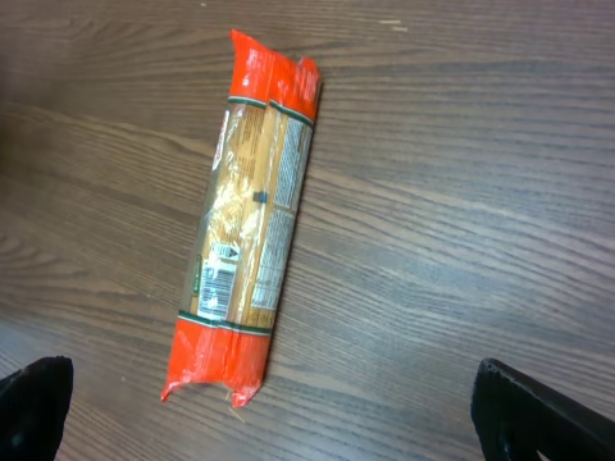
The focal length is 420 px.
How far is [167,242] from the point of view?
1.318 feet

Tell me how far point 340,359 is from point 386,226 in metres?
0.113

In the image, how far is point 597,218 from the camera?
0.999ft

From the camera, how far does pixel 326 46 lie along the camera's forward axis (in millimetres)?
390

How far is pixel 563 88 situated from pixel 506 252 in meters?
0.131

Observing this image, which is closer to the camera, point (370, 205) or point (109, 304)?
point (370, 205)

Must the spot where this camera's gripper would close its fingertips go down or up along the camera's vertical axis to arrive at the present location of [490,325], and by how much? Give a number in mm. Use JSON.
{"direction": "down", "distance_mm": 34}

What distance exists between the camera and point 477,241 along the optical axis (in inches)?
12.73

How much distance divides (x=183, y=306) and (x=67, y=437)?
0.218 m

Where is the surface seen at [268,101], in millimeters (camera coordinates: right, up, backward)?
(-33, 106, -339)

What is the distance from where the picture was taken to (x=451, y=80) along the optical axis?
1.152 ft

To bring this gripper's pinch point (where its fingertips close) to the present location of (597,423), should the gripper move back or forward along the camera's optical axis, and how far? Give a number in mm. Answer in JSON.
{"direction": "back", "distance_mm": 26}

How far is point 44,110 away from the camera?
19.31 inches

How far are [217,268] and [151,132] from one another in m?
0.202

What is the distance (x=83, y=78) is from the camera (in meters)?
0.479

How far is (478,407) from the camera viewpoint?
0.097 m

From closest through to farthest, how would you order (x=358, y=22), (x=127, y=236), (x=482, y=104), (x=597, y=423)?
(x=597, y=423), (x=482, y=104), (x=358, y=22), (x=127, y=236)

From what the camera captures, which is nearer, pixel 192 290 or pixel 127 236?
pixel 192 290

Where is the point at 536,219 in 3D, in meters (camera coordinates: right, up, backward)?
(0.164, 0.008, -0.315)

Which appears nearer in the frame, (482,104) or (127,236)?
(482,104)

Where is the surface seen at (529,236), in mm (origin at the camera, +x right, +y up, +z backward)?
(159, -4, -314)

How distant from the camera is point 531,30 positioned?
0.341 meters

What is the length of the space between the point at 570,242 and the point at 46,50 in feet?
2.009

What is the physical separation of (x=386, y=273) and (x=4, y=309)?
1.423 ft

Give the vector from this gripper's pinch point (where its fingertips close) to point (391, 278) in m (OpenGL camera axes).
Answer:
(0.074, -0.003, -0.241)

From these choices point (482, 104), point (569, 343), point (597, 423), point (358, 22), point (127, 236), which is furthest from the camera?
point (127, 236)

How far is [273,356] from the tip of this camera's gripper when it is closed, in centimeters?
26.7
